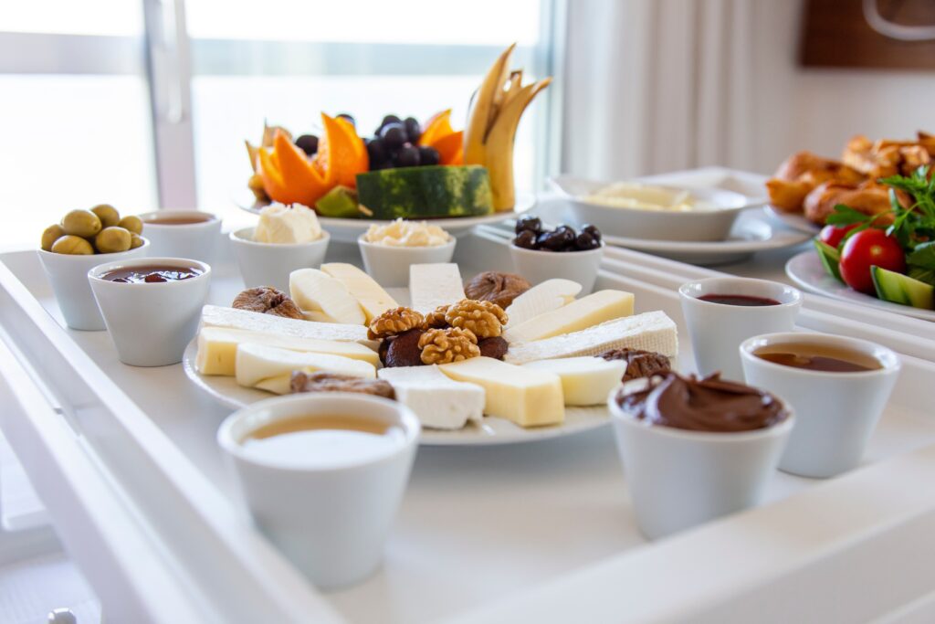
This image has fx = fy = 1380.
(1) Give me a length estimate for the cheese slice seen at (x=230, y=339). In meters, please.
Solution: Approximately 0.089m.
(2) How much is the distance from the cheese slice seen at (x=230, y=339) to the salad plate seen at (x=428, y=436) in meters?
Solution: About 0.127m.
(3) Can you estimate how long the white ceramic bowl seen at (x=656, y=219) is in meters?
Solution: 0.148m or so.
